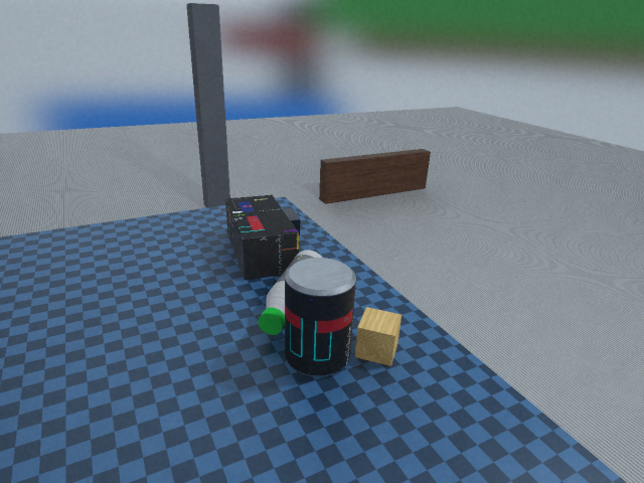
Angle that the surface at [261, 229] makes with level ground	0°
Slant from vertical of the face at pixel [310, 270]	90°
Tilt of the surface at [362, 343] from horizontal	90°
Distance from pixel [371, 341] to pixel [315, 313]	9.1 centimetres
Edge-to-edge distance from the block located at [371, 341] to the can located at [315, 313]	0.6 centimetres
